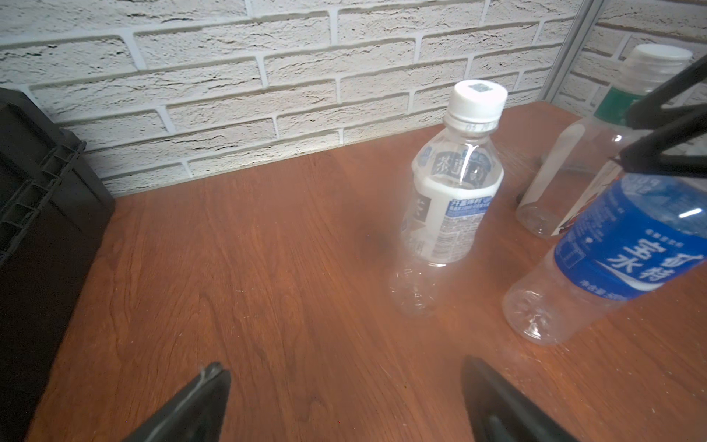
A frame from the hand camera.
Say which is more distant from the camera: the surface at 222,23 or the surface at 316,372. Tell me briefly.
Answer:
The surface at 222,23 is the farther one.
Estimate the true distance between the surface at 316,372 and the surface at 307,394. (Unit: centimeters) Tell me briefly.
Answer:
approx 2.0 centimetres
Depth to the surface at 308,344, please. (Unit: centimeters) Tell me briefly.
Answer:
Estimated at 26.9 centimetres.
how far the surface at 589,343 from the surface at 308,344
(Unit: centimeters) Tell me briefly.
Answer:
Approximately 29.7 centimetres.
